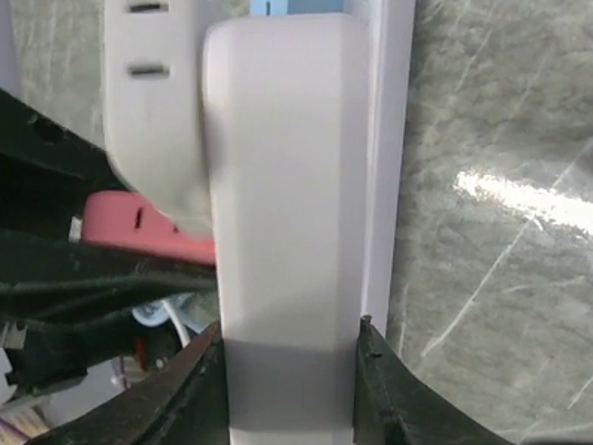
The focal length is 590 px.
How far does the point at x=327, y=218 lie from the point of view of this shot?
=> About 11.5 cm
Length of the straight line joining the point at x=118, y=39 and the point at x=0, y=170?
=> About 10.5 cm
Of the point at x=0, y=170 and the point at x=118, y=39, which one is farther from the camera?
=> The point at x=0, y=170
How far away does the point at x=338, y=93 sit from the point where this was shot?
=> About 10.7 cm
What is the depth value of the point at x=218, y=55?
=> About 10.6 cm
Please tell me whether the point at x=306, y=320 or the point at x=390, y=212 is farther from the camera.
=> The point at x=390, y=212
